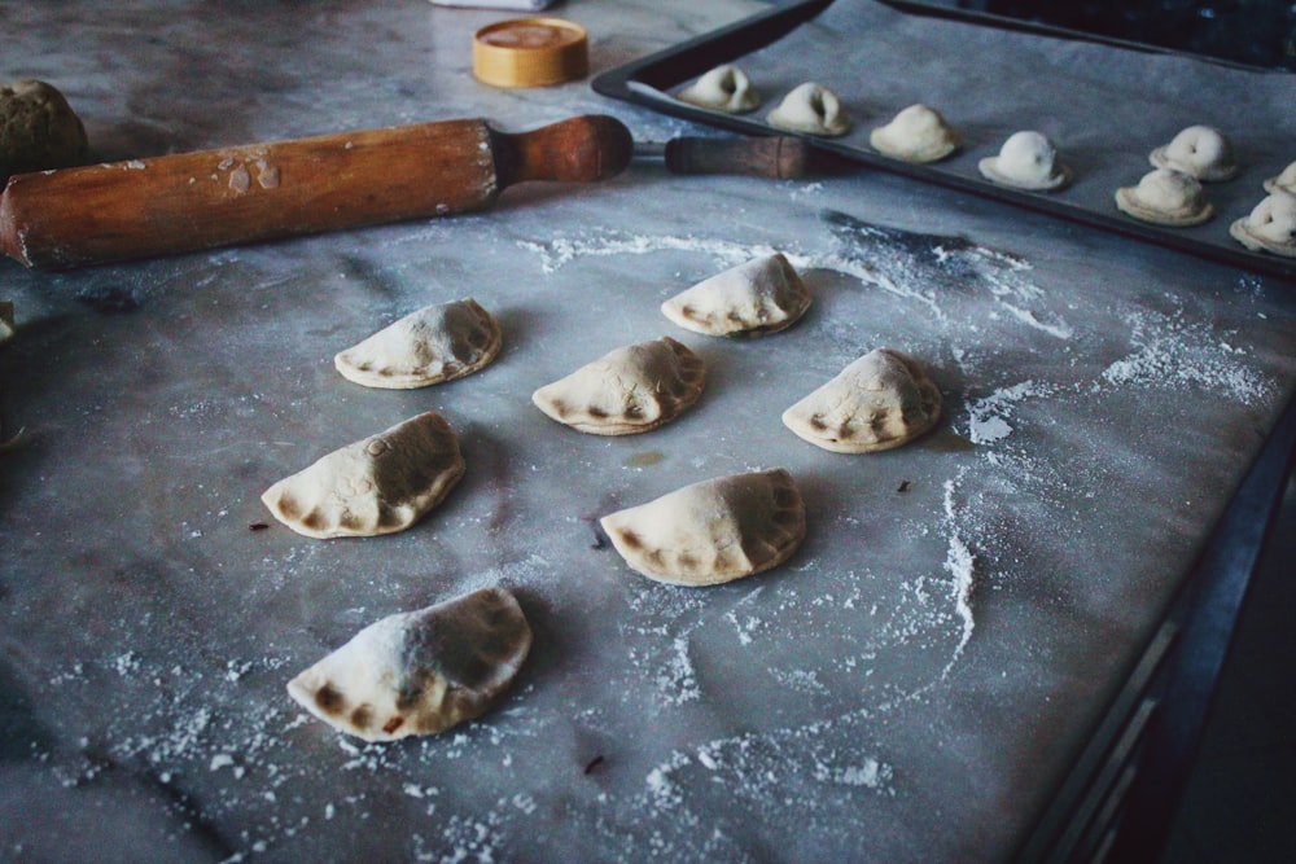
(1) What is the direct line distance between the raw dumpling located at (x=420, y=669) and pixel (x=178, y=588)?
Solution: 0.114 metres
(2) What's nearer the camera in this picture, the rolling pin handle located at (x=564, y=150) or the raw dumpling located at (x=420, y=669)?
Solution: the raw dumpling
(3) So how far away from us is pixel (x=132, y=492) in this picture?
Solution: 0.601 metres
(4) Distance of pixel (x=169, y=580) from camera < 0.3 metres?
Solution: no
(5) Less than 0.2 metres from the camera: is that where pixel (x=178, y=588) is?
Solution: no
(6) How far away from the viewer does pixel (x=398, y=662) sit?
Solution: 0.520 metres
